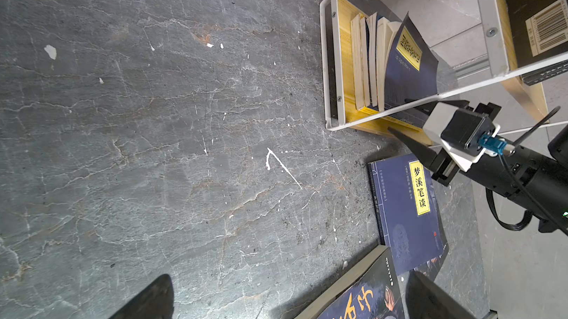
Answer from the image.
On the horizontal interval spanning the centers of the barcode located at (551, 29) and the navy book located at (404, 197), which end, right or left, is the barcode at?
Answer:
right
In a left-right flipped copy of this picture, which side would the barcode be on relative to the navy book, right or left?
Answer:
left
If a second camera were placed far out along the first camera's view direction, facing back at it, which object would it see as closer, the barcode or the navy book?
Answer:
the navy book
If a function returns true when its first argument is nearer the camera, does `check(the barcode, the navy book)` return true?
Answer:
yes
